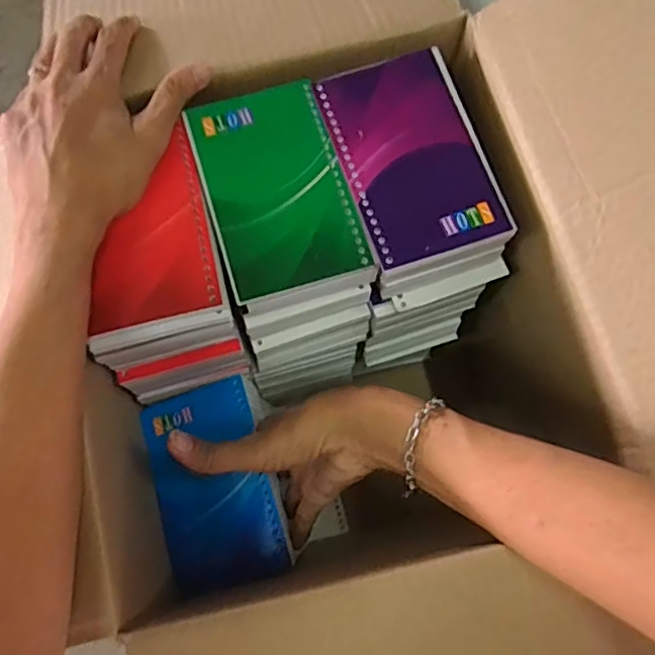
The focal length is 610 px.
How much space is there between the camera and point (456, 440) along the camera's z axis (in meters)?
0.299

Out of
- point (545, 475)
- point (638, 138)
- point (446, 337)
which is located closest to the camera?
point (545, 475)

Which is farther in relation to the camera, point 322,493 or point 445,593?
point 322,493

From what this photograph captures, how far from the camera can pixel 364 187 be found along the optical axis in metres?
0.355

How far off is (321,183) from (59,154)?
5.70 inches

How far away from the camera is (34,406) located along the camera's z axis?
0.932ft

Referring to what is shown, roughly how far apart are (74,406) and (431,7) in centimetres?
32.8

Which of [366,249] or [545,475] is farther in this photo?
[366,249]

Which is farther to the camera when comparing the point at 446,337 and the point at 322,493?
the point at 446,337

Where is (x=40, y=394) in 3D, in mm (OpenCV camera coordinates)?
(-136, 32, 287)

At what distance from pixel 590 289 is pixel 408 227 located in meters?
0.105

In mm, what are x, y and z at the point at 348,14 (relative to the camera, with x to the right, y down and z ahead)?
(14, -205, 398)

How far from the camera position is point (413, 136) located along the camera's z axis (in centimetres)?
36.6

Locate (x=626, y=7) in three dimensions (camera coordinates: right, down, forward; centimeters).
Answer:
(16.6, -17.8, 33.8)

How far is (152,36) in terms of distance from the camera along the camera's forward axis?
1.325ft

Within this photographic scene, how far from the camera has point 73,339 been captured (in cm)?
30.9

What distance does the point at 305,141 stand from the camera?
14.37 inches

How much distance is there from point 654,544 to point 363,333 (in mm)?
241

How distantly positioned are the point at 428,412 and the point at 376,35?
0.243m

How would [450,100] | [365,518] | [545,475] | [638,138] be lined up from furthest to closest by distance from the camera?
[365,518] > [450,100] > [638,138] > [545,475]

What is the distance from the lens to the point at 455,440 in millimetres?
299

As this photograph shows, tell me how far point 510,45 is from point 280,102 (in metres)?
0.144

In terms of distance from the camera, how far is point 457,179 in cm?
35.7
